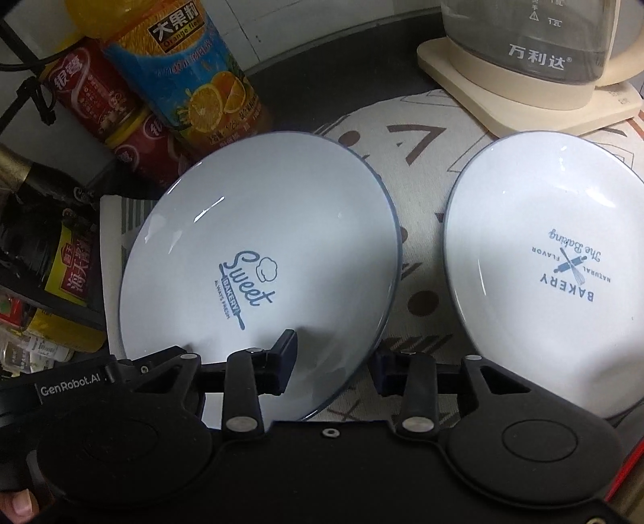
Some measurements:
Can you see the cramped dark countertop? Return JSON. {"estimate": true}
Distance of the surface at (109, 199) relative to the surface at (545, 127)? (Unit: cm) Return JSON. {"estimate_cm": 33.8}
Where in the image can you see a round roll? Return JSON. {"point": null}
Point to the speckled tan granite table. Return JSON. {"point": null}
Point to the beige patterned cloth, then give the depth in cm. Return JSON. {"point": [419, 169], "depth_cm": 19.3}
